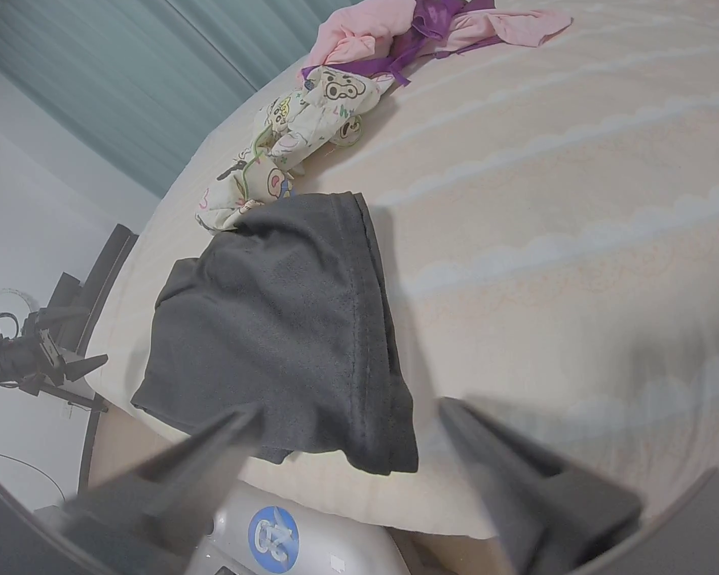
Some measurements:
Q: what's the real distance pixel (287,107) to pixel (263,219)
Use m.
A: around 0.166 m
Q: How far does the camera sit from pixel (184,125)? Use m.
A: around 1.515 m
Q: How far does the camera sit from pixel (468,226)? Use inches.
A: around 5.6 in
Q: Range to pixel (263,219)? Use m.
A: around 0.207 m
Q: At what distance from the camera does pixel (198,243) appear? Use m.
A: around 0.377 m
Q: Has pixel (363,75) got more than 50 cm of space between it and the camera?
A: no
